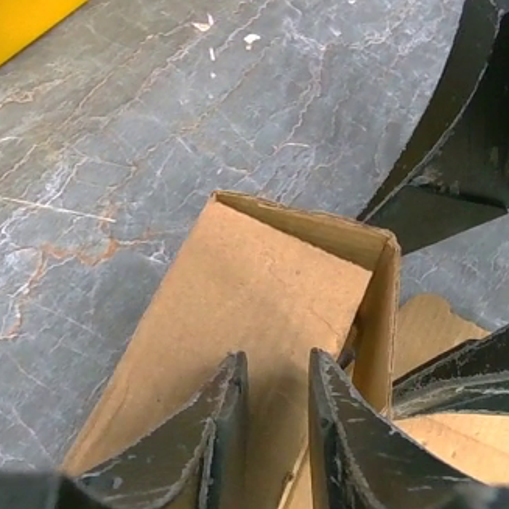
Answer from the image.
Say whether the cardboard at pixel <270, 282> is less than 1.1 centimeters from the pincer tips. Nope
